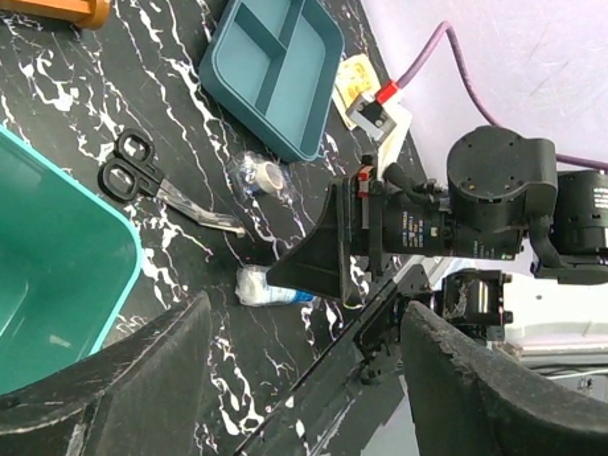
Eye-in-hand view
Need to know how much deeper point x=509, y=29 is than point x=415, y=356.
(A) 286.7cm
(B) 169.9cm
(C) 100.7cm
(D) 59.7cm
D
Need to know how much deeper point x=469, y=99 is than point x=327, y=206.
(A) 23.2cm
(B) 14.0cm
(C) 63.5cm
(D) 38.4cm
D
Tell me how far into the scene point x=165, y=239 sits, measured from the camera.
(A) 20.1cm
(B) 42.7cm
B
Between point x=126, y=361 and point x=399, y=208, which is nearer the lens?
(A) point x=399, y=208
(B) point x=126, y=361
B
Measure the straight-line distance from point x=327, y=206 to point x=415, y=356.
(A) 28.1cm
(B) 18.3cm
A
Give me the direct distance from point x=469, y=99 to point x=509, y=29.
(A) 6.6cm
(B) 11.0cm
B
